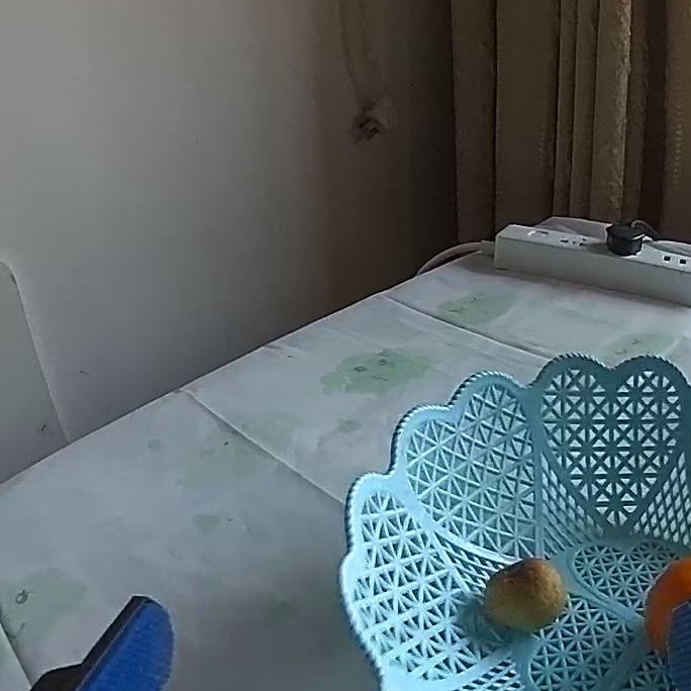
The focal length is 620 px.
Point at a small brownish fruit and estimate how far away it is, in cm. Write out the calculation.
Pixel: (525, 594)
Edges: (485, 614), (562, 581)
Size in pixels = sqrt((562 - 485)**2 + (614 - 581)**2) = 84 px
True size ~ 2.9 cm
Distance from the camera = focal length * true size / size in pixels = 620 * 2.9 / 84 = 21.4 cm
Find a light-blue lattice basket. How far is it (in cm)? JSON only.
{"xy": [624, 425], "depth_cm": 26.4}
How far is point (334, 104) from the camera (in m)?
0.684
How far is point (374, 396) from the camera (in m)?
0.347
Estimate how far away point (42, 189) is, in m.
0.475
